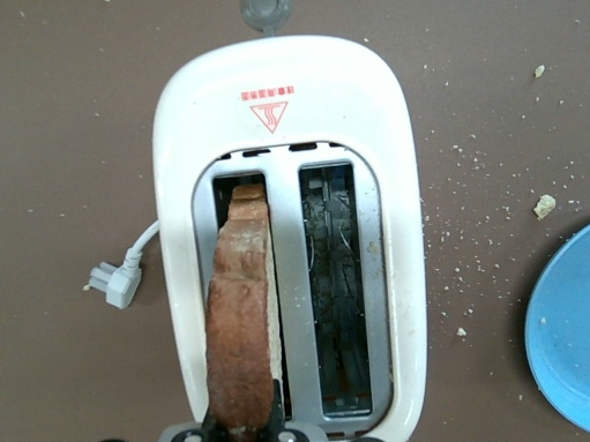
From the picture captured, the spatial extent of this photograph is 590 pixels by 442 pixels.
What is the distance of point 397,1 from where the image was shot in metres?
0.35

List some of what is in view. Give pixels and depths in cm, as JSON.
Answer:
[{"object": "white plug", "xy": [116, 283], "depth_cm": 35.6}]

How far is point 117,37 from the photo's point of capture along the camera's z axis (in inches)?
14.04

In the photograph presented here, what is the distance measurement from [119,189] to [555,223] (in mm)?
360

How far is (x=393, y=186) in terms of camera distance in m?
0.21

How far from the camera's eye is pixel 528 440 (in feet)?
1.29

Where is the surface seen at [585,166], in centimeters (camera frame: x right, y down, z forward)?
(23.0, -4.3, 36.4)

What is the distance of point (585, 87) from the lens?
1.169 ft

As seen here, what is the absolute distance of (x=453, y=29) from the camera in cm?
35.3

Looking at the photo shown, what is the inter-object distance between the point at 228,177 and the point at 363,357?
0.370ft

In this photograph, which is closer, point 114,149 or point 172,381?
point 114,149

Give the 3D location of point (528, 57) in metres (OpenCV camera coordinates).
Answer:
(0.180, -0.126, 0.355)

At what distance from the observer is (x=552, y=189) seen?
366mm

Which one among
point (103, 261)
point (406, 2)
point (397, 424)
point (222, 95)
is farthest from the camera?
point (103, 261)

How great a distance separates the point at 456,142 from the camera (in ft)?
1.19

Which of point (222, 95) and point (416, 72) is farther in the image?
point (416, 72)

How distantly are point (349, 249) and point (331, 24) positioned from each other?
0.21 metres

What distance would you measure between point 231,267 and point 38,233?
31.4cm
